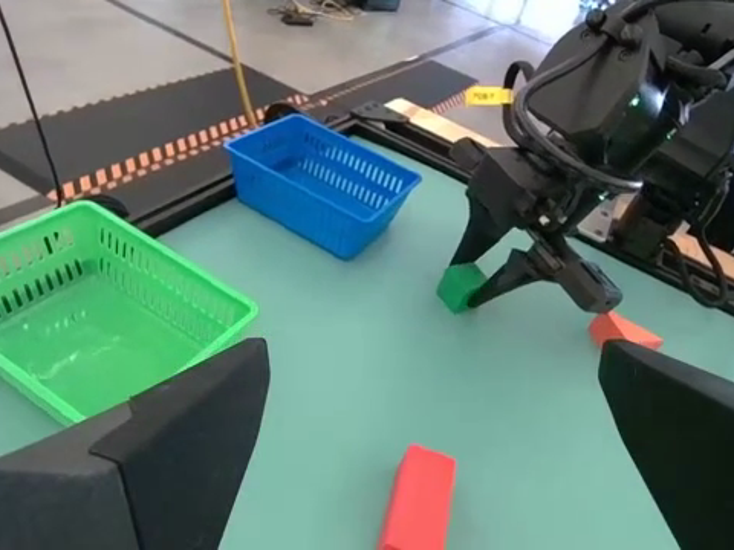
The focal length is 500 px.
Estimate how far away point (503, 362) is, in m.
0.407
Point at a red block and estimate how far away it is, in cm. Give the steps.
Position in the image: (418, 514)
Endpoints: (392, 495), (450, 510)
Apparent size = sqrt((450 - 392)^2 + (510 - 495)^2) = 60 px
Actual size: about 3.3 cm
Depth = focal length * actual size / apparent size = 500 * 3.3 / 60 = 27.5 cm
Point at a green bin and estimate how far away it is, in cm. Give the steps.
Position in the image: (68, 300)
Endpoints: (10, 382), (130, 225)
Apparent size = sqrt((130 - 10)^2 + (382 - 225)^2) = 198 px
Actual size: about 12.1 cm
Depth = focal length * actual size / apparent size = 500 * 12.1 / 198 = 30.6 cm
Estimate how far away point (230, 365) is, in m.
0.090
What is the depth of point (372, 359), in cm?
37.6
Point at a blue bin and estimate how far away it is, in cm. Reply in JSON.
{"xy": [343, 181], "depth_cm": 52.0}
